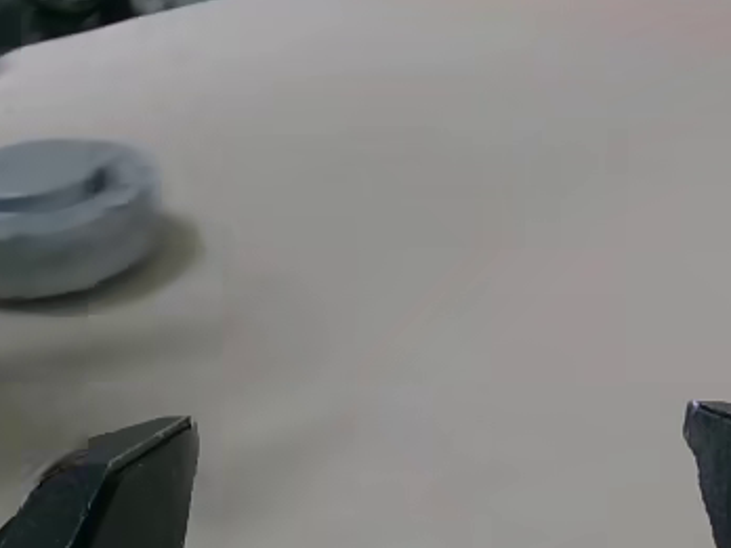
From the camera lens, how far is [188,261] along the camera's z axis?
319mm

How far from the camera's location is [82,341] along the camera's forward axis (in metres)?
0.277

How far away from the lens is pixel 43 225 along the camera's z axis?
0.286m

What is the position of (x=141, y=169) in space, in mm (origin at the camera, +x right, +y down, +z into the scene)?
(-86, -40, 322)

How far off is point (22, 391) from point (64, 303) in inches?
2.03

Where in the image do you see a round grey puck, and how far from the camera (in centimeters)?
[36,219], 28.8 centimeters

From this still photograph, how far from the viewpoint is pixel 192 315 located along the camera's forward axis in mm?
286

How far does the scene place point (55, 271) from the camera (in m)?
0.291

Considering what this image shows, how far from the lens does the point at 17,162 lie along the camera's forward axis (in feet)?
1.031

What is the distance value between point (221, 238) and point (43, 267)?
0.236 ft

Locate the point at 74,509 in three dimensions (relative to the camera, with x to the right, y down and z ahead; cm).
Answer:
(-2.5, 2.0, 6.9)

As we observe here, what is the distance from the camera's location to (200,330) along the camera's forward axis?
0.277 metres

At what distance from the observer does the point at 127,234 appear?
0.994 ft
